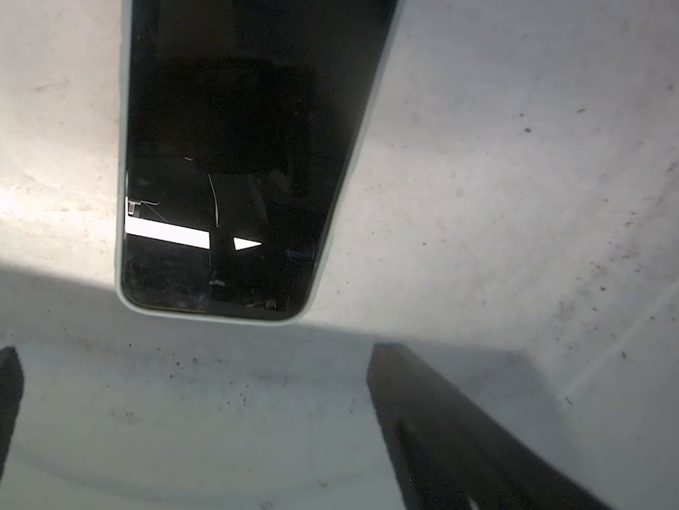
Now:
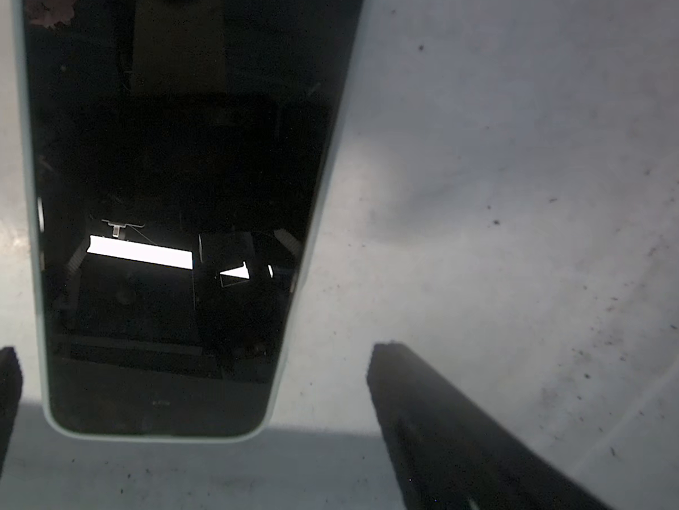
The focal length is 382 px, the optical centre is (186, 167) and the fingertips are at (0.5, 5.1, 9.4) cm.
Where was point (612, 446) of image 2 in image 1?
[623, 350]
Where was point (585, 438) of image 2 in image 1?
[597, 345]
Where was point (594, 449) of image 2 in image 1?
[605, 354]
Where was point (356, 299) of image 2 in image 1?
[394, 200]
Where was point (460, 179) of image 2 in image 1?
[497, 86]
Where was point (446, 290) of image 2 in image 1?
[477, 196]
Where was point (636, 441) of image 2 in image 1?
[646, 344]
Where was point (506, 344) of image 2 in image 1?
[529, 253]
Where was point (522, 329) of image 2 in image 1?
[544, 239]
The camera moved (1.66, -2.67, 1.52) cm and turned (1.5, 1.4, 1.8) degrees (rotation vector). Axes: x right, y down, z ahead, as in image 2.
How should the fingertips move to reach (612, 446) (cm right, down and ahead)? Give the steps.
Same point in image 1: (623, 350)
Lens distortion: small
Without the rotation = (623, 350) rotated by (-1.5, -1.4, -1.8) degrees = (613, 344)
Parallax in y = 344 - 446 = -102 px
Pixels from centre = 344 - 167 = 177 px
Depth = (focal length * move down - pixels from centre * move ahead) / parallax = (382 * (-2.67) - 177 * 1.52) / (-102) = (-1019.94 - 269.04) / (-102) = -1288.98 / (-102) = 12.6 cm
Right of the camera: about 14.1 cm
Down from the camera: about 8.6 cm
Offset = (right, down, depth) - fingertips = (14.1, 8.6, 12.6) - (0.5, 5.1, 9.4) = (13.6, 3.5, 3.2) cm
If I closed now, would that point be between the fingertips? no
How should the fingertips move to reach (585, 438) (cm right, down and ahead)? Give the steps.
Same point in image 1: (597, 345)
Lens distortion: small
Without the rotation = (597, 345) rotated by (-1.5, -1.4, -1.8) degrees = (588, 340)
Parallax in y = 340 - 438 = -98 px
Pixels from centre = 340 - 167 = 173 px
Depth = (focal length * move down - pixels from centre * move ahead) / parallax = (382 * (-2.67) - 173 * 1.52) / (-98) = (-1019.94 - 262.96) / (-98) = -1282.9 / (-98) = 13.1 cm
Right of the camera: about 13.7 cm
Down from the camera: about 8.7 cm
Offset = (right, down, depth) - fingertips = (13.7, 8.7, 13.1) - (0.5, 5.1, 9.4) = (13.2, 3.6, 3.7) cm
If I closed now, would that point be between the fingertips? no
